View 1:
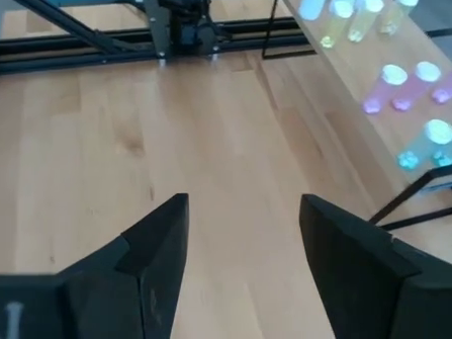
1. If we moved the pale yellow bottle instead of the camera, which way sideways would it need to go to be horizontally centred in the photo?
left
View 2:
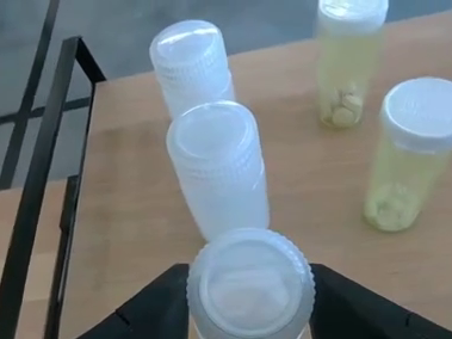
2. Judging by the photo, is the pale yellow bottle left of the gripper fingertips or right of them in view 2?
right
